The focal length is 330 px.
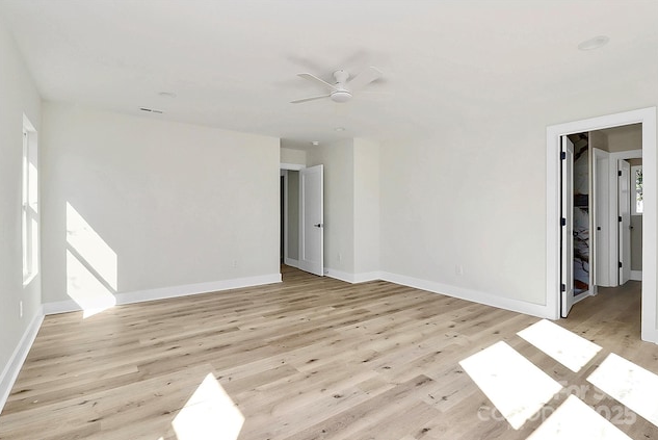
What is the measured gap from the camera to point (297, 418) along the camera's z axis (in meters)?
2.02

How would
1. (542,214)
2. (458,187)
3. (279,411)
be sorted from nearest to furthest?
(279,411) → (542,214) → (458,187)

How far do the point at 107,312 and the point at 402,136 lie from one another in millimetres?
5007

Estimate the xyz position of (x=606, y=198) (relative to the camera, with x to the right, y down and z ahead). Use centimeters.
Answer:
(460, -36, 550)

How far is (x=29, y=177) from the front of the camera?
3678mm

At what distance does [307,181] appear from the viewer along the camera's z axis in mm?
6843

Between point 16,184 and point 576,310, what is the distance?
6.10 meters

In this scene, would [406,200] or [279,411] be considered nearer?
[279,411]

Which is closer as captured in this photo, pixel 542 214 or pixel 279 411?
pixel 279 411

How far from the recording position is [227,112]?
172 inches

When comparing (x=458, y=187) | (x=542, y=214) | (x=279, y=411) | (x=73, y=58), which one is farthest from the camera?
(x=458, y=187)

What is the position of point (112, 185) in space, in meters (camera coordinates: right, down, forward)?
(-2.90, -0.46, 4.44)

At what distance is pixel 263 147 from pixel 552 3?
4.41 metres

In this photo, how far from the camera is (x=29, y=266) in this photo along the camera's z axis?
366 centimetres

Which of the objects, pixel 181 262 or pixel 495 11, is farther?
pixel 181 262

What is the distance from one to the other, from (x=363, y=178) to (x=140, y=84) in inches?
146

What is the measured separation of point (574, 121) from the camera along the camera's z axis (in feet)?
12.2

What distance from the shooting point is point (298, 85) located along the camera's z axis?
3.40 m

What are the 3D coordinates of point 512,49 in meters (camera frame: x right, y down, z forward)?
(1.48, -1.37, 2.66)

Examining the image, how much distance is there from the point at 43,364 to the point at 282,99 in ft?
11.0

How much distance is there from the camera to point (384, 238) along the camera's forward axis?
6155 millimetres

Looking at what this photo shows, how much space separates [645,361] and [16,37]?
5.60 m

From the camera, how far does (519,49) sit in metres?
2.66
